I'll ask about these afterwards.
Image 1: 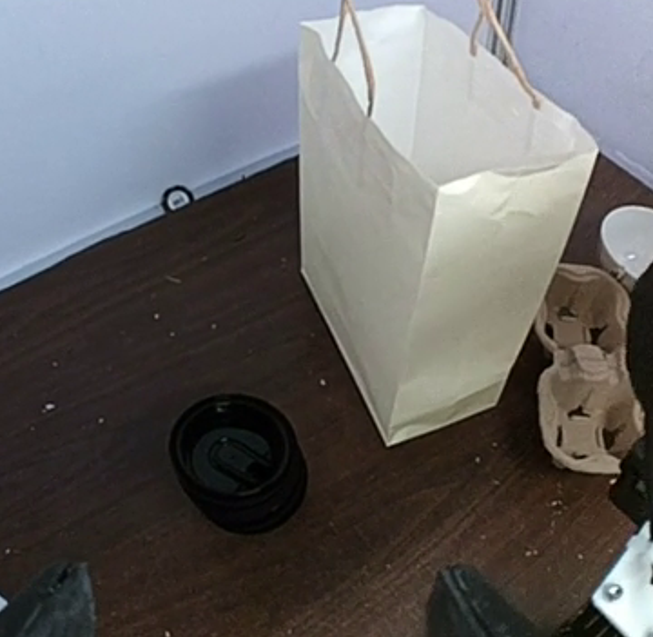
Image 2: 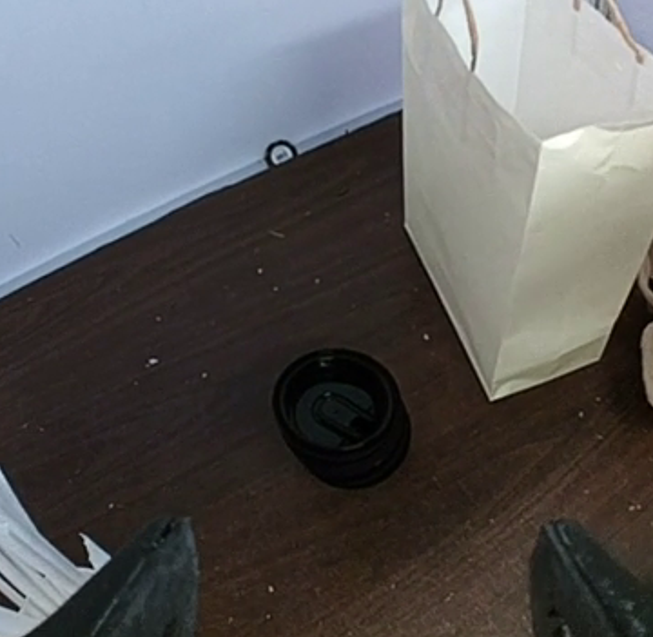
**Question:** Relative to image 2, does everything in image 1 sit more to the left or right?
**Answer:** left

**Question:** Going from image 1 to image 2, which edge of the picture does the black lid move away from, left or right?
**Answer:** left

